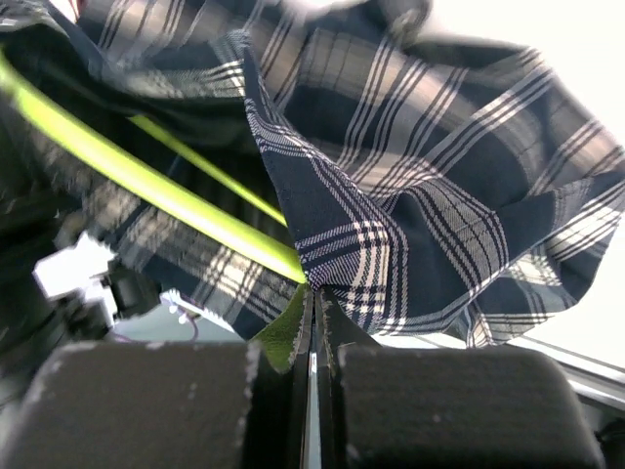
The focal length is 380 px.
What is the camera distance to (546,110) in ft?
0.893

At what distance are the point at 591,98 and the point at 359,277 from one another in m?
0.212

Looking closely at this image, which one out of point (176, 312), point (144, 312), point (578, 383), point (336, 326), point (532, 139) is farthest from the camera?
point (176, 312)

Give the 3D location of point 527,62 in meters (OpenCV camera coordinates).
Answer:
(0.144, -0.124, 0.270)

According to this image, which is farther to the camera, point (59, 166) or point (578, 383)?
point (578, 383)

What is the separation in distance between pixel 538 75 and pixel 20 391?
1.212 ft

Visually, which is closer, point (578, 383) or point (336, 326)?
point (336, 326)

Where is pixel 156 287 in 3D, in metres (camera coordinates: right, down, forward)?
(-0.226, 0.065, 0.546)

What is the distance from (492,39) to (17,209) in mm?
297

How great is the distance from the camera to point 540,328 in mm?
371

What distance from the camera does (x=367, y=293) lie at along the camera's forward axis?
0.553ft

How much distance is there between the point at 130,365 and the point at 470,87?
1.011 feet

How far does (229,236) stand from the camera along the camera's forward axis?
169 millimetres

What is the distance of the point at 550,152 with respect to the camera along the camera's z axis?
10.65 inches

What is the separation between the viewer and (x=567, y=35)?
0.802 feet

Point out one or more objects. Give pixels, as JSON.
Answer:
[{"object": "lime-green hanger", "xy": [146, 174]}]

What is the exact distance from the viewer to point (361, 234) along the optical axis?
0.540ft

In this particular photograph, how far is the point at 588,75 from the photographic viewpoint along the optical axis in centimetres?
24.9
